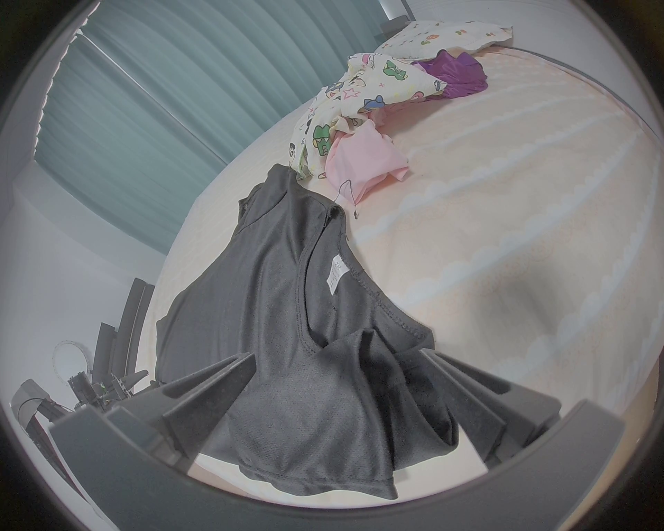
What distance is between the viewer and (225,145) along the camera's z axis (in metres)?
1.14

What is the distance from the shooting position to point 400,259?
0.475 feet

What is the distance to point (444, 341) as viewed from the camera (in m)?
0.10

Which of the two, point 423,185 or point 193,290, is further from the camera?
point 193,290

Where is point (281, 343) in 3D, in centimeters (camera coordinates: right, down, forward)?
(-4.8, 7.4, 15.8)

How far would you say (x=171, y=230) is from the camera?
1.62m

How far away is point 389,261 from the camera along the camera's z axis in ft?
0.49

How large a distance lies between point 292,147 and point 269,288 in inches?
10.07

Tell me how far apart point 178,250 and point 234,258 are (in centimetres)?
63.5

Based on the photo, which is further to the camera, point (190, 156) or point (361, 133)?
point (190, 156)

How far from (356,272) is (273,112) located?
1.50m

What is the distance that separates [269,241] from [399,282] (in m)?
0.18

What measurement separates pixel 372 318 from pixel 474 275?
0.272 feet

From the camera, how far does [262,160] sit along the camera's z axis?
1.674 feet

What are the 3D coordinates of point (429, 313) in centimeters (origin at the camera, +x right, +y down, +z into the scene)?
(6.9, 3.4, 11.5)

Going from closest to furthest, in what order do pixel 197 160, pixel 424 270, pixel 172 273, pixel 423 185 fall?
pixel 424 270
pixel 423 185
pixel 172 273
pixel 197 160

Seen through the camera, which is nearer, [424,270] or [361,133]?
[424,270]

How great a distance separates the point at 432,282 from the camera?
0.12 metres

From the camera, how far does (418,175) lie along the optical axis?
17.0 centimetres

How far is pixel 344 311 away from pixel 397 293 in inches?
1.77

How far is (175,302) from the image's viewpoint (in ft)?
1.17

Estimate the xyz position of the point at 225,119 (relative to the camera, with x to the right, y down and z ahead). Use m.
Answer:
(-0.800, -1.090, 0.985)

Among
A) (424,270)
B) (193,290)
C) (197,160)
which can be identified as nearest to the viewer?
(424,270)
